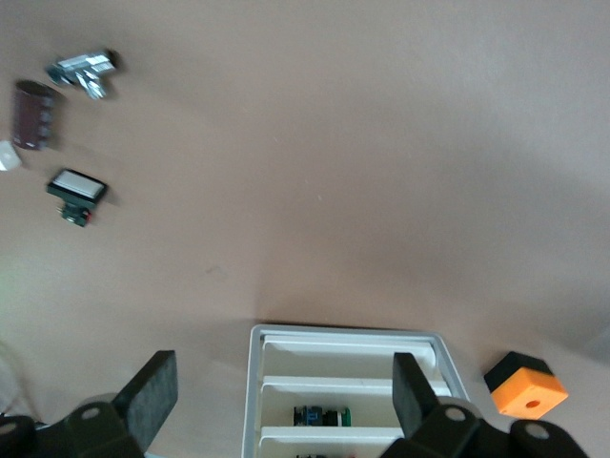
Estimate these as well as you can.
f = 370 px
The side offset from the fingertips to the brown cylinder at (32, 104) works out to 24.9 cm to the left.
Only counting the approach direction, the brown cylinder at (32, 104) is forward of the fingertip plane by 19.5 cm.
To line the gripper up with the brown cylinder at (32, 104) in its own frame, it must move 16.7 cm up.
